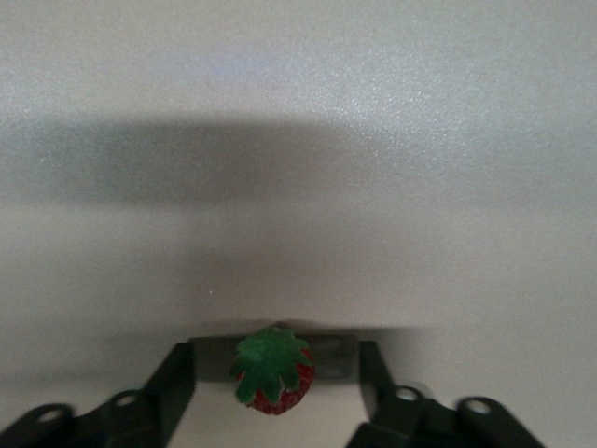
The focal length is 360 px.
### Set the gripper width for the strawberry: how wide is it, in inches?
1.2 inches

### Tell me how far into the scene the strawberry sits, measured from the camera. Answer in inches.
5.2 inches

